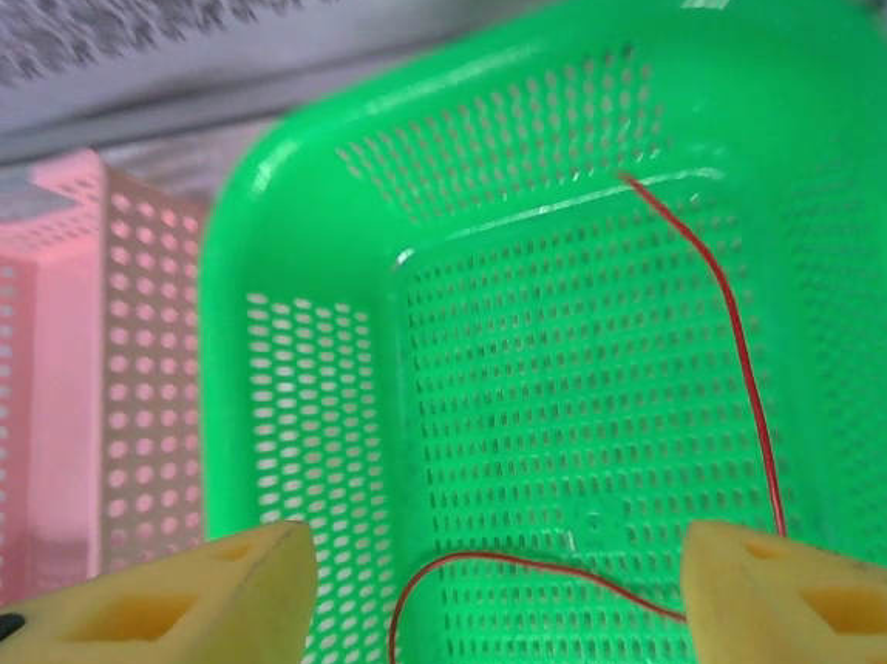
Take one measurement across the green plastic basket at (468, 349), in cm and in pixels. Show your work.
True size ≈ 23.3 cm
Edge pixels: (533, 15), (616, 579)
Size in the image = √((616 - 533)² + (579 - 15)²) = 570 px
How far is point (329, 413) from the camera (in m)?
0.29
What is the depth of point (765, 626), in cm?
6.6
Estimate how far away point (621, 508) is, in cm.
27.1
